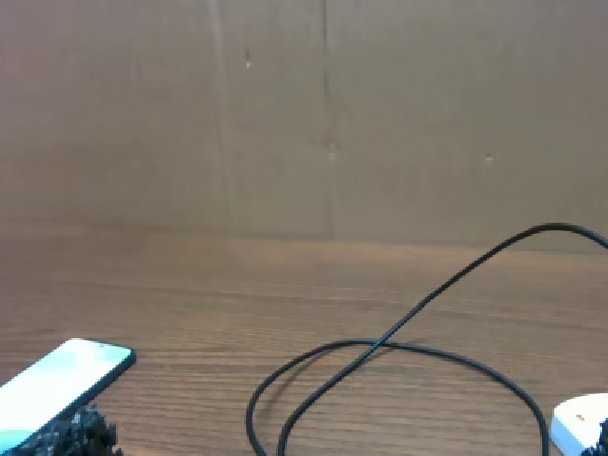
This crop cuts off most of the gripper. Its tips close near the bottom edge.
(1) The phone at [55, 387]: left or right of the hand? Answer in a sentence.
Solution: For alignment with the phone at [55, 387], the direction of travel is left.
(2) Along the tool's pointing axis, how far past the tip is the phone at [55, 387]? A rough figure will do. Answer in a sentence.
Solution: The phone at [55, 387] lies ahead of the gripper tips, along the gripper axis, by 23cm.
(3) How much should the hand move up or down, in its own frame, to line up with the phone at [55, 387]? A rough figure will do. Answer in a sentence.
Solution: The TCP, moving up or down in the tool frame to center on the phone at [55, 387], needs to go 18cm down.
